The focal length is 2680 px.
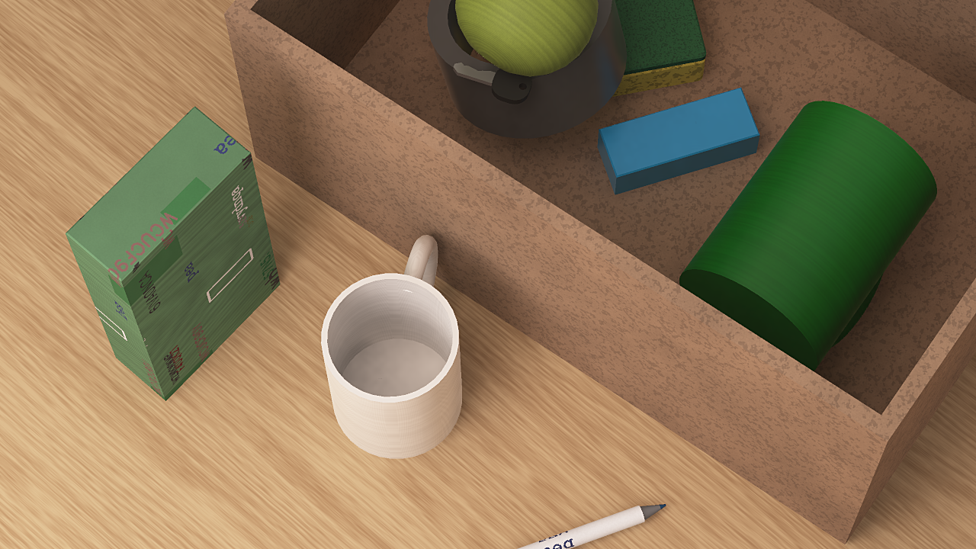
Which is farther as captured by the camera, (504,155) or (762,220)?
(504,155)

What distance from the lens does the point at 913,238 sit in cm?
143.4

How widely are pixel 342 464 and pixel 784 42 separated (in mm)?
341

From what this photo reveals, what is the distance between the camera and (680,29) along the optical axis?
144.6cm

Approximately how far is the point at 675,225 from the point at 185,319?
273 millimetres

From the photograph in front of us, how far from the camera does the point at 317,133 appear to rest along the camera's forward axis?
4.466 ft

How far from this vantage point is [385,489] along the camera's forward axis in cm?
138.8

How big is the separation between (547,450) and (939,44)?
30.4 centimetres

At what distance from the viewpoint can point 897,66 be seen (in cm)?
147.2

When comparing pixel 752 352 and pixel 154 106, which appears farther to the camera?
pixel 154 106

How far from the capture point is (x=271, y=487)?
4.558ft

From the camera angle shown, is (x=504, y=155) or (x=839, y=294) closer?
(x=839, y=294)

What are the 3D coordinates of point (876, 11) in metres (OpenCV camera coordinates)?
(0.210, -0.142, 1.447)

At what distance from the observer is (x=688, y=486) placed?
1387 millimetres

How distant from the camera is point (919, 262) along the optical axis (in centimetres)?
142.9

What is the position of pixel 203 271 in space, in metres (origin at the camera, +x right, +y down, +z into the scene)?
(-0.141, -0.001, 1.326)

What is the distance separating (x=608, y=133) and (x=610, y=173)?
0.88 inches

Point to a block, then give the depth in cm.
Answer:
[678,140], 143.0 cm
